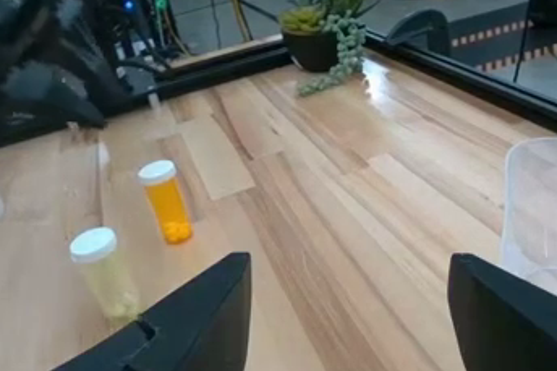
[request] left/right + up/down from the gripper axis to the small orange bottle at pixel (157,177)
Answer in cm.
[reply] 11.8 cm left, 7.1 cm down
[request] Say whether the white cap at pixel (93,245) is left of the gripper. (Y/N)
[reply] Y
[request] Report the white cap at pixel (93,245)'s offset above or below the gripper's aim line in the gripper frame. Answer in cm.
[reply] 8.4 cm down
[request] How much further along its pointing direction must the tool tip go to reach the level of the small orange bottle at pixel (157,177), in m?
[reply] 0.255 m
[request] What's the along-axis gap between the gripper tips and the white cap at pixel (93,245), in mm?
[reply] 175 mm
